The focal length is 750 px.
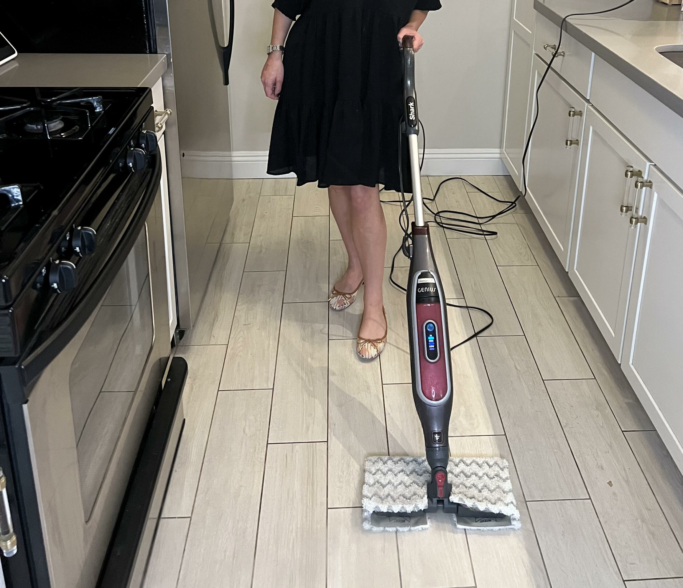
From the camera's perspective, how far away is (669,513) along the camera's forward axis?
162 centimetres

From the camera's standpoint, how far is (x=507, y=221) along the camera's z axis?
120 inches

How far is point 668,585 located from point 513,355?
849 millimetres

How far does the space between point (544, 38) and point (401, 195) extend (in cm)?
112

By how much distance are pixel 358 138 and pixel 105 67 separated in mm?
660

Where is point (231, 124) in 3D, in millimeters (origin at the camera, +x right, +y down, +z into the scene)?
(-502, -773, 3404)

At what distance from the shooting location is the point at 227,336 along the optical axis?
90.4 inches

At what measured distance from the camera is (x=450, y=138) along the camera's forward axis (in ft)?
11.3

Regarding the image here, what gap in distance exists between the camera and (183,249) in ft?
6.78

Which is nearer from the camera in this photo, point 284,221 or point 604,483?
point 604,483

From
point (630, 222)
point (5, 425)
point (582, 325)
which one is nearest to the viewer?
point (5, 425)

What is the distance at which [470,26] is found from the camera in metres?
3.22

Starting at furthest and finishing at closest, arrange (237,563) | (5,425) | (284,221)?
(284,221) > (237,563) > (5,425)

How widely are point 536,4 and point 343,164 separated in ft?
3.88

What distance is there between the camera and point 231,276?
2.65 meters

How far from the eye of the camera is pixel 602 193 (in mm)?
2057

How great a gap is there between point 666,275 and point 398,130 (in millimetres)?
764

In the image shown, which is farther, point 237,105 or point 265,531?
point 237,105

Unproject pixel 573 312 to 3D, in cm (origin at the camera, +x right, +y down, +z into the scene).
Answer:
(75, 6, 240)

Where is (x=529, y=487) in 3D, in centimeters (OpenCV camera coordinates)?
(43, 44, 169)

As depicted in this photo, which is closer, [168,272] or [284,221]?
[168,272]

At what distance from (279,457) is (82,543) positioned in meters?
0.74

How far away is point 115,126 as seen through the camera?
4.08ft
